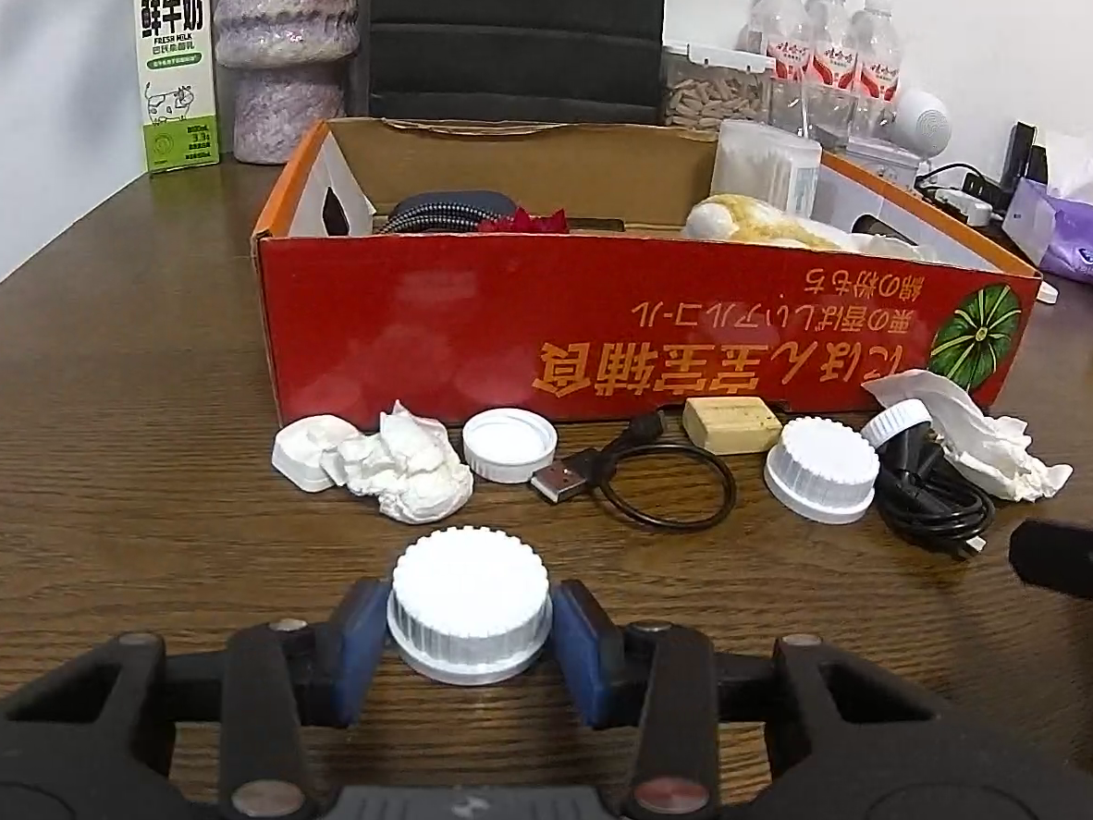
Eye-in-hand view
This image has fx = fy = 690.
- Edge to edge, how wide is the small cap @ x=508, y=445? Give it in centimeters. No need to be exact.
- About 3cm
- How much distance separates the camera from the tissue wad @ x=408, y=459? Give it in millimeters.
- About 201mm
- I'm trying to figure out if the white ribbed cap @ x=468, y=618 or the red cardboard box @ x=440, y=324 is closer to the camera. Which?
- The white ribbed cap
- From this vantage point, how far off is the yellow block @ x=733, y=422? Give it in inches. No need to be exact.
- About 9in
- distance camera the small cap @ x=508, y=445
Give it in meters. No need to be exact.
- About 0.22m
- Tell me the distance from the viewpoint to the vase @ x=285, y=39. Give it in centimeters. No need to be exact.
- About 52cm
